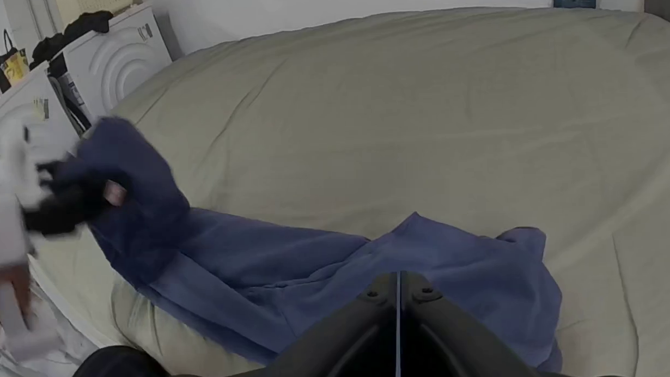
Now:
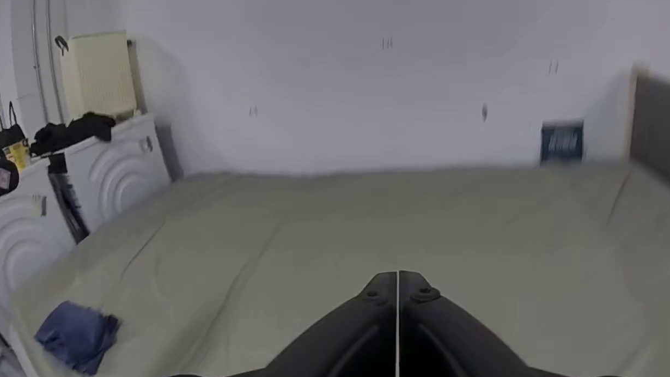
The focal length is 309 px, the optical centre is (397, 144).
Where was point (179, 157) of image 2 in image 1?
[179, 40]
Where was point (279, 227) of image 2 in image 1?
[284, 63]
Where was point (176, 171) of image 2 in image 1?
[176, 53]
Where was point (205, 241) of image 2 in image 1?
[208, 89]
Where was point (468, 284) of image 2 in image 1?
[487, 79]
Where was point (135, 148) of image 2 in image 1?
[134, 36]
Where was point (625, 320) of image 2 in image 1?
[658, 118]
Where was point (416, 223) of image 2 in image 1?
[427, 42]
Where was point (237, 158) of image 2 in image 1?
[239, 28]
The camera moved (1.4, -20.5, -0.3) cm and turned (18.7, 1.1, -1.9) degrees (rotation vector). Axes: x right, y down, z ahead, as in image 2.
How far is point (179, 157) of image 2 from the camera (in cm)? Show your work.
In image 1: (179, 40)
Lens distortion: too large to triangulate
Depth ≈ 145.7 cm
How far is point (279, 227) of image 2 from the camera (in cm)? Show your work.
In image 1: (284, 63)
Lens distortion: too large to triangulate
Depth ≈ 82.2 cm
